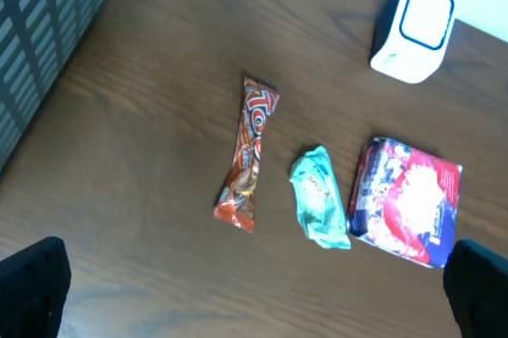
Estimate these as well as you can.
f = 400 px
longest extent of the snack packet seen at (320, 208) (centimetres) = 11
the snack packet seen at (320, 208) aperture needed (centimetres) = 5
